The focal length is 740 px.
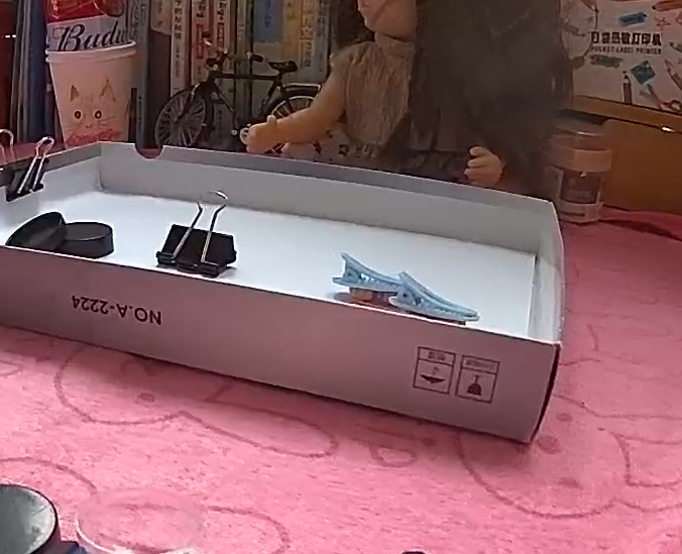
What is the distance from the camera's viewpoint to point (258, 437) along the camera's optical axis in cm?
23.0

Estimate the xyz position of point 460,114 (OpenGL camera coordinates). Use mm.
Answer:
(81, 110, -497)

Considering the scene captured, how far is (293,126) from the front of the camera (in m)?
0.540

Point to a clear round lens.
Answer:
(141, 530)

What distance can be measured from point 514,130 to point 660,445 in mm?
290

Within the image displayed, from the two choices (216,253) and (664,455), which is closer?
(664,455)

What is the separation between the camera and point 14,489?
174 millimetres

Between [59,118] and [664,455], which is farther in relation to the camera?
[59,118]

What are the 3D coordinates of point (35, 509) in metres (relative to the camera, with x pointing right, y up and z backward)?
(-0.075, -0.056, -0.168)

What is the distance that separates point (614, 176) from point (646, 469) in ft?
1.268

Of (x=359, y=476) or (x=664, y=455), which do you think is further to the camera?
(x=664, y=455)

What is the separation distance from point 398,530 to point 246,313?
9.3 cm

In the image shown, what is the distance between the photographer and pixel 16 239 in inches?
13.65

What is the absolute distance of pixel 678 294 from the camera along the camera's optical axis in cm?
41.6

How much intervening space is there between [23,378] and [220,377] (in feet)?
0.230

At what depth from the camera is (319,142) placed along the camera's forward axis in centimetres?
55.9

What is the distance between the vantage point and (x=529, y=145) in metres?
0.501

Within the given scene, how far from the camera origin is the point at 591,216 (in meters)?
0.547
